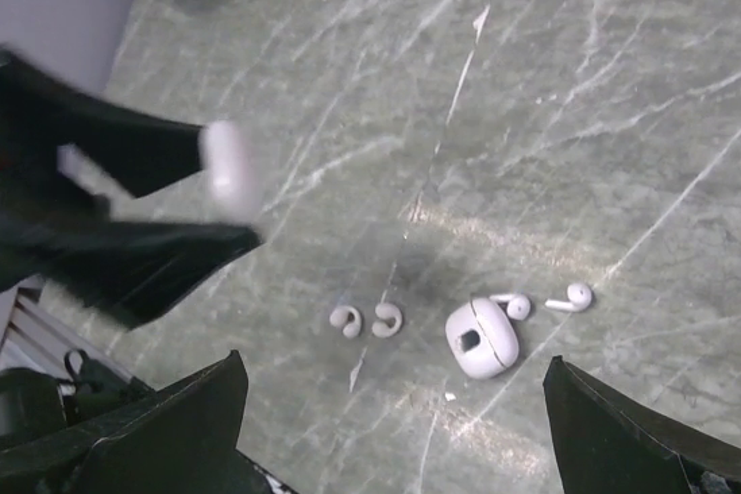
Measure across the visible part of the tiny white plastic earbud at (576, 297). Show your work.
Real size ≈ 2.4 cm
Edges: (560, 309), (590, 288)
Size in the image = √((590 - 560)² + (309 - 288)²) = 37 px
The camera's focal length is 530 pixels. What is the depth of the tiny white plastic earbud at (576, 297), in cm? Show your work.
Distance = focal length × real size / size in the image = 530 × 2.4 / 37 = 34.4 cm
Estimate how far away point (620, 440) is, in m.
0.10
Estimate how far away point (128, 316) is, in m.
0.27
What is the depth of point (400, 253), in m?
0.43
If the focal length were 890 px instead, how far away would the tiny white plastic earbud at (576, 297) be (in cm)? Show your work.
Distance = focal length × real size / size in the image = 890 × 2.4 / 37 = 57.7 cm
